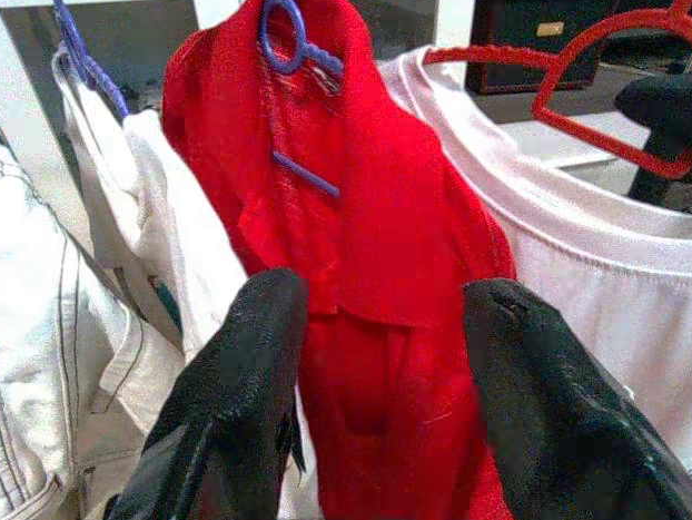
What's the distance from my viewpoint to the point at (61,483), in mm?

242 mm

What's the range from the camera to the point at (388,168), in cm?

24.5 cm

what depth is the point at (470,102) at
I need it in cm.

28.3 cm

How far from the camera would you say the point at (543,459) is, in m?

0.065 m

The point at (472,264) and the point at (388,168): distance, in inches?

2.8 in

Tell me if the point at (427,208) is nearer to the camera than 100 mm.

no

